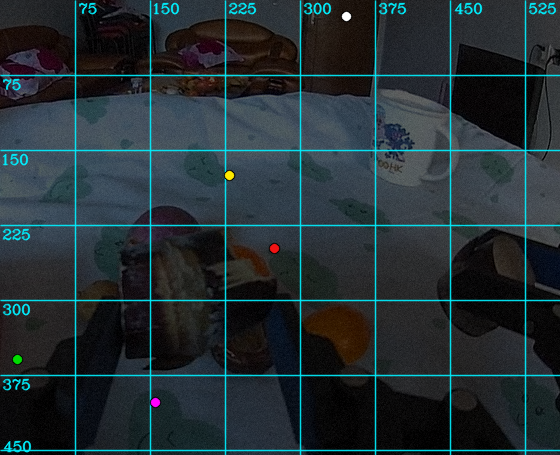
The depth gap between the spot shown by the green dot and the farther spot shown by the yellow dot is 23.2 cm.
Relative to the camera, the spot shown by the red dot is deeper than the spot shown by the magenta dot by 12.8 cm.
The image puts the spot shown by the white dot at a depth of 379.4 cm.
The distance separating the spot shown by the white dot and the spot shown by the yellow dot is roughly 418.5 cm.
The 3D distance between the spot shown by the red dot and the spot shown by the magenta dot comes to 15.5 cm.
